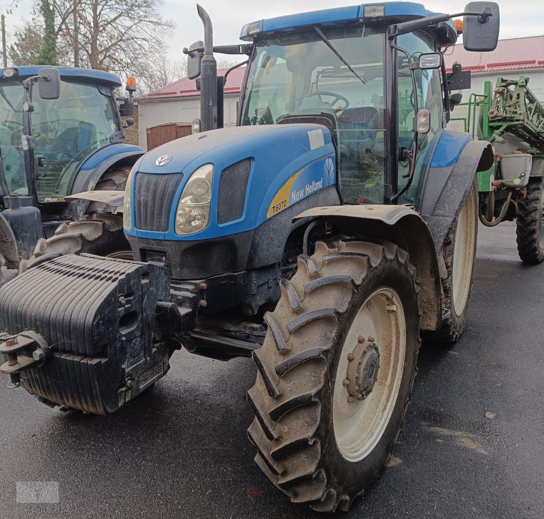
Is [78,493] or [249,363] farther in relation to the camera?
[249,363]

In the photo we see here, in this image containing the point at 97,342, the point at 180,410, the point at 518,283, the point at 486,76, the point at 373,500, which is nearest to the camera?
the point at 97,342

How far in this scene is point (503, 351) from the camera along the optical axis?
423 cm

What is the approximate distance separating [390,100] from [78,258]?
6.92 ft

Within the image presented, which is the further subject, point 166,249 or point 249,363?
point 249,363

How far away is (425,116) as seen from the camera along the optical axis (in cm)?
322

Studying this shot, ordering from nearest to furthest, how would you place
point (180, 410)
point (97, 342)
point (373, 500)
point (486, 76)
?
point (97, 342) < point (373, 500) < point (180, 410) < point (486, 76)

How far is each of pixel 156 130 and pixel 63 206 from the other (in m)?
13.9

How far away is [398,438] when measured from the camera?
299cm

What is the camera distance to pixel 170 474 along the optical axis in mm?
2670

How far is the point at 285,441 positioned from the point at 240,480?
0.74 m

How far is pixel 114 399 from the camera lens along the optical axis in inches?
85.0

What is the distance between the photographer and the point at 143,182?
267 cm

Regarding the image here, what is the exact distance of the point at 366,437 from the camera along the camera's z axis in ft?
8.53

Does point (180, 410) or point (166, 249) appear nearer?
point (166, 249)

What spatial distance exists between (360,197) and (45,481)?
245cm

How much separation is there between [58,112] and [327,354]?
5.94 meters

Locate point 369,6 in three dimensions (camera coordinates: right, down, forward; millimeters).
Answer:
(603, -1561, 3148)

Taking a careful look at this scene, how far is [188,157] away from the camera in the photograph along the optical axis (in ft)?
8.54

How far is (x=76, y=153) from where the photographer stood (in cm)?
680

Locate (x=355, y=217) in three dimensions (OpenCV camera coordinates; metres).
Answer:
(0.40, -0.20, 2.43)

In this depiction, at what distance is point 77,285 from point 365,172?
1.97 m

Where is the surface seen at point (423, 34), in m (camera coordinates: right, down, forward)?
(1.09, -1.63, 3.70)
